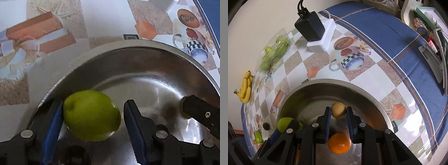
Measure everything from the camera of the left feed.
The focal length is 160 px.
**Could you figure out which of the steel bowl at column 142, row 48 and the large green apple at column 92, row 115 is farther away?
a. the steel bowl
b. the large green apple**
a

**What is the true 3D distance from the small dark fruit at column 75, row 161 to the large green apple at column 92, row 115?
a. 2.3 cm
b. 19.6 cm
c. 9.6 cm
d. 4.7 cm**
d

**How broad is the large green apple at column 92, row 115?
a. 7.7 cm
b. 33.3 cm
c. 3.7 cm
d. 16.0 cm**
c

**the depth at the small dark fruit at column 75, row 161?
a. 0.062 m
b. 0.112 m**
b

